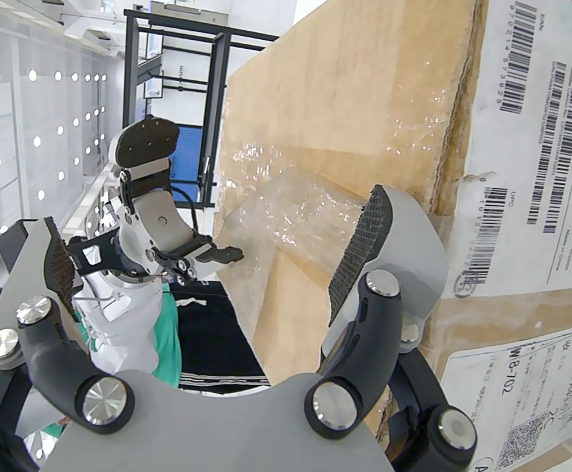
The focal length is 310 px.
How far does the spot at pixel (111, 80) lie from the point of view of this shot? Give it in m. A rough figure will do. Just the number. 5.3
camera to the spot at pixel (100, 90) distance pls
Give it in m. A rough figure will do. Just the number. 5.2
Of the spot at pixel (114, 122) and the spot at pixel (85, 4), which has the smaller depth? spot at pixel (85, 4)
What's the range from the camera to the spot at pixel (154, 146)? Give it in m. A rough figure will do. Just the number. 0.2
I'd like to know the distance between the spot at pixel (114, 122) and the spot at pixel (85, 4). Give it in m. A rough figure will do. Just the number. 2.2
distance from camera to the spot at pixel (153, 136)? Give it in m. A rough figure will do. Just the number. 0.2
Measure the spot at pixel (153, 136) to the spot at pixel (179, 238), straight line. Give it in m. A rough figure will do. Just the number. 0.1
